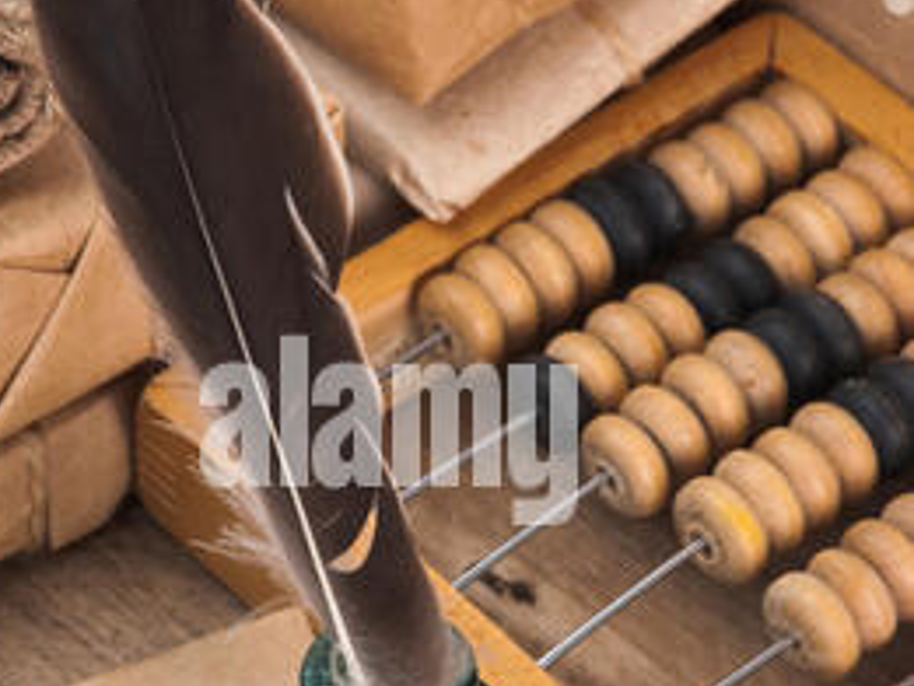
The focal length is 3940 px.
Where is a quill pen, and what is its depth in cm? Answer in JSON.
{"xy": [222, 208], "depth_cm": 59.7}
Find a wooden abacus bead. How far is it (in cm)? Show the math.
Pixel: (506, 292)
Opposite edges: (474, 246), (534, 341)
Size in the image = √((534 − 474)² + (341 − 246)²) = 112 px
Actual size ≈ 2.1 cm
Depth = focal length × actual size ÷ size in the image = 3940 × 2.1 ÷ 112 = 73.9 cm
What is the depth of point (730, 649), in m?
0.727
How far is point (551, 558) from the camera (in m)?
0.743
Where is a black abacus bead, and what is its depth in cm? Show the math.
Pixel: (618, 225)
Opposite edges: (586, 176), (646, 271)
Size in the image = √((646 − 586)² + (271 − 176)²) = 112 px
Actual size ≈ 2.2 cm
Depth = focal length × actual size ÷ size in the image = 3940 × 2.2 ÷ 112 = 77.4 cm
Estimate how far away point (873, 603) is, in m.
0.708
